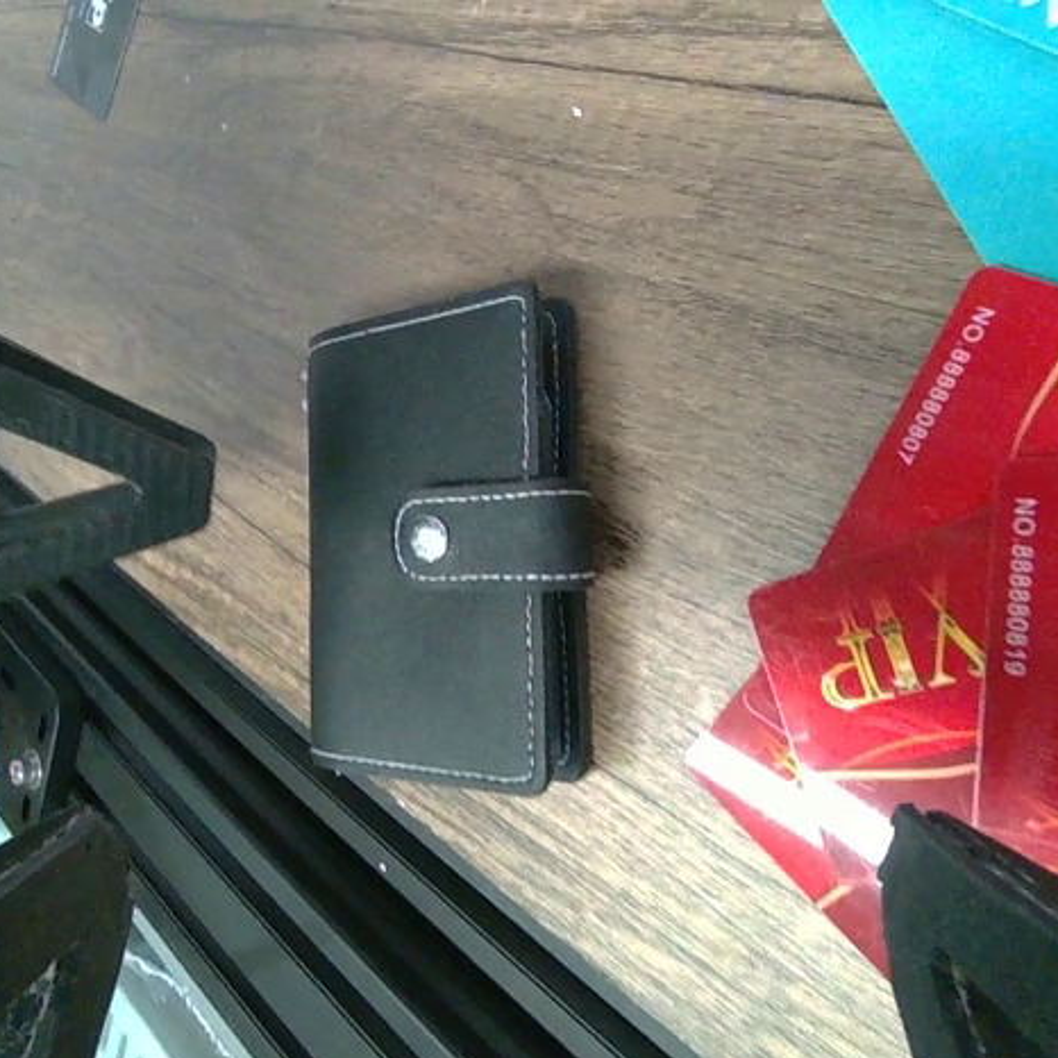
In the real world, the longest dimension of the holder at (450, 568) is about 4.1 inches.
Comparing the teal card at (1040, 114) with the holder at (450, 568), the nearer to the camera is the teal card.
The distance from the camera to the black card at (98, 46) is 12.9 inches.
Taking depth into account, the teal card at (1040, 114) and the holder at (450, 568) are 5.1 inches apart.
